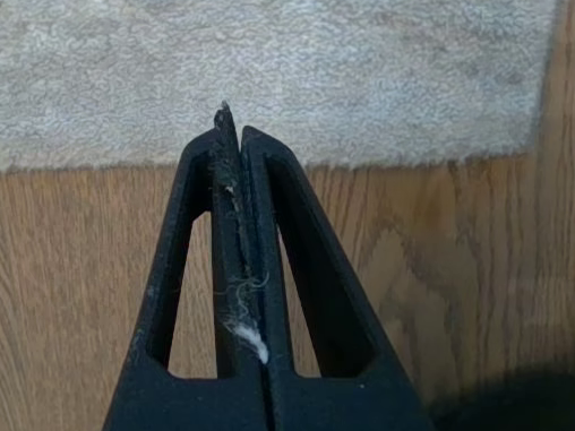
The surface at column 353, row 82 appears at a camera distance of 46.2 cm.
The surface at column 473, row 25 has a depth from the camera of 45.3 cm.
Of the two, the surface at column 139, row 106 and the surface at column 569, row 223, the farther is the surface at column 569, row 223.
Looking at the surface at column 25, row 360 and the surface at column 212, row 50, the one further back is the surface at column 25, row 360.
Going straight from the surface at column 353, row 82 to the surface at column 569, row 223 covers 20.0 cm.
